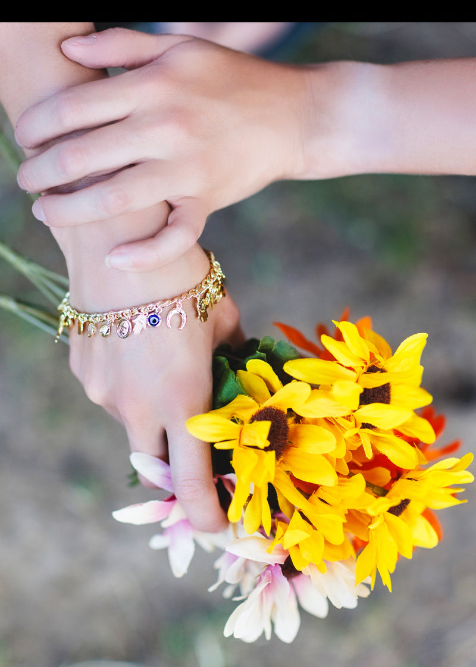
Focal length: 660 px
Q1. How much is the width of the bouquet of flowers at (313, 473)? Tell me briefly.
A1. Best guess: 20 cm.

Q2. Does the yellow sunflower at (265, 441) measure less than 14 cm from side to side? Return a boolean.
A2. True

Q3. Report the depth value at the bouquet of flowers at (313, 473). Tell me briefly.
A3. 36 cm from the camera.

